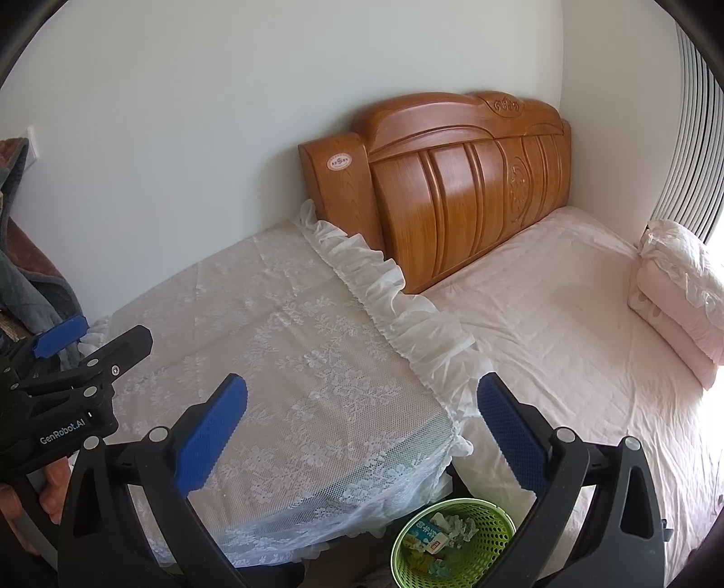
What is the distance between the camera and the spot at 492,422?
94 mm
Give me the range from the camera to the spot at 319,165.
548 mm
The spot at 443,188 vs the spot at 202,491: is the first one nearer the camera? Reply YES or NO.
NO
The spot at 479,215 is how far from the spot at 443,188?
200 mm
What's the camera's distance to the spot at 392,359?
379 mm
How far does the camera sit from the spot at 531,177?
902 mm
